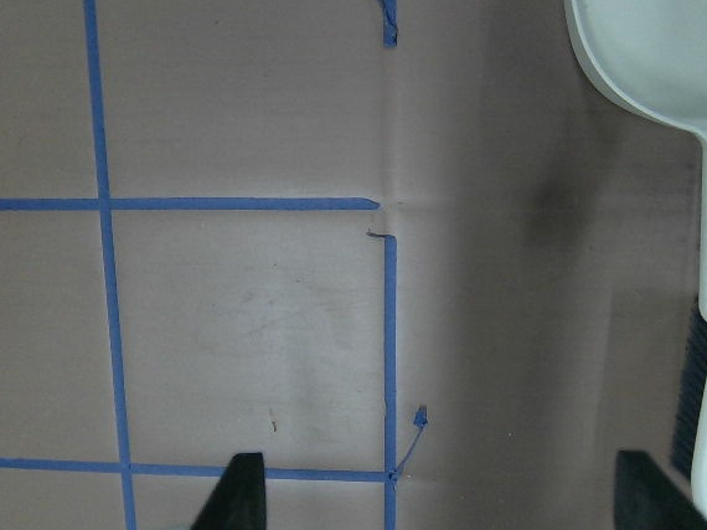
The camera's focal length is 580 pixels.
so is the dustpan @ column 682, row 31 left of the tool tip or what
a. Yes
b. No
b. No
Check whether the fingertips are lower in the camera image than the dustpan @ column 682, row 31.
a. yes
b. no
a. yes
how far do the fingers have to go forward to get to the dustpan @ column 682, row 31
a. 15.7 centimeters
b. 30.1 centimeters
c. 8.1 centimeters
b. 30.1 centimeters
